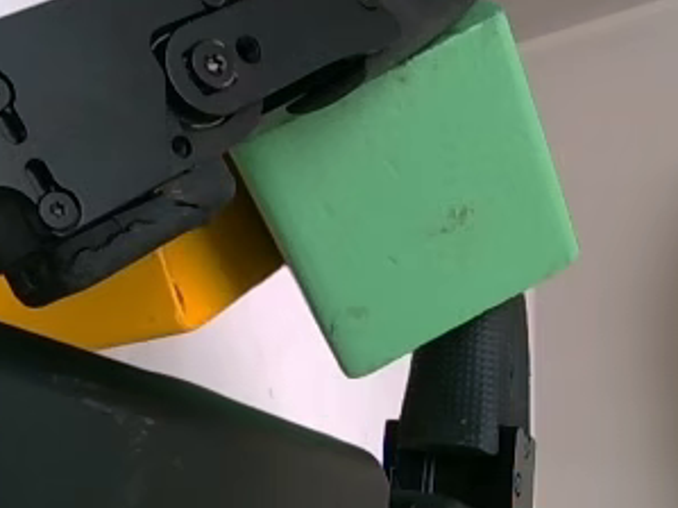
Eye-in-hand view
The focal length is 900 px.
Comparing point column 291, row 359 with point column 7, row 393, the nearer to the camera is point column 7, row 393.
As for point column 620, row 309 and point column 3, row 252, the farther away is point column 620, row 309.
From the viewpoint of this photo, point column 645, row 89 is 103cm away.
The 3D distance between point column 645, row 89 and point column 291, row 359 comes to 75cm.
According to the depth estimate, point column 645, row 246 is 90cm from the camera.
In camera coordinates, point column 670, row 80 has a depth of 103cm.
